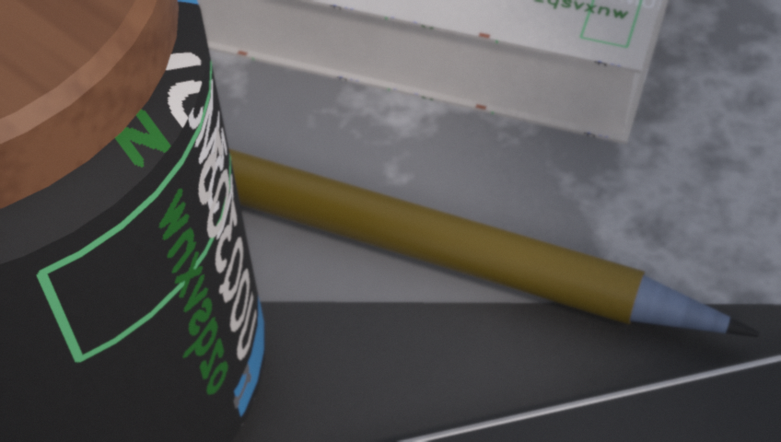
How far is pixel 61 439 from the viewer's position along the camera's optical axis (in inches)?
7.96

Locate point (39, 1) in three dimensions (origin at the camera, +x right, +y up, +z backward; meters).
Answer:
(-0.048, 0.030, -0.167)

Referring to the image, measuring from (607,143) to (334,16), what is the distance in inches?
2.89

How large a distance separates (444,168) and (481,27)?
0.04m

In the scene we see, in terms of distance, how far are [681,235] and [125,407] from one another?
137 millimetres

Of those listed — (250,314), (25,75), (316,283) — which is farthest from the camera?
(316,283)

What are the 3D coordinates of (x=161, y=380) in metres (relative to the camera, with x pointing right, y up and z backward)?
(-0.039, -0.027, -0.207)

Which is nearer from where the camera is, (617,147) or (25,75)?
(25,75)

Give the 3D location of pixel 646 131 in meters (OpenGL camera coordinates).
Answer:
(0.063, 0.022, -0.298)

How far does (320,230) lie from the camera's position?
0.925 ft

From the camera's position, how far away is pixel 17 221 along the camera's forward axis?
0.17 metres

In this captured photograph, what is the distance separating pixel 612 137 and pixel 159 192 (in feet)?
0.48

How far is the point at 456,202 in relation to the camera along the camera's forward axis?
0.29m

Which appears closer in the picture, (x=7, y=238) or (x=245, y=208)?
(x=7, y=238)

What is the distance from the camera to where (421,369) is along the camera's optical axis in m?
0.26

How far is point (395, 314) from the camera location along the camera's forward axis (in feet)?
0.88

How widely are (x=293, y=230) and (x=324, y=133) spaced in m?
0.03

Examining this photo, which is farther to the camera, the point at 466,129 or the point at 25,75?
the point at 466,129

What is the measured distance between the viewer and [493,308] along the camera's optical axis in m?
0.27

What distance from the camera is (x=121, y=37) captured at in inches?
6.43

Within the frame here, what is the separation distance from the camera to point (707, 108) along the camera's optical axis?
11.89 inches

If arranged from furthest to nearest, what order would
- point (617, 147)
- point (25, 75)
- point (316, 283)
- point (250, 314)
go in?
point (617, 147), point (316, 283), point (250, 314), point (25, 75)

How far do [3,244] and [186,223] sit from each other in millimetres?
33
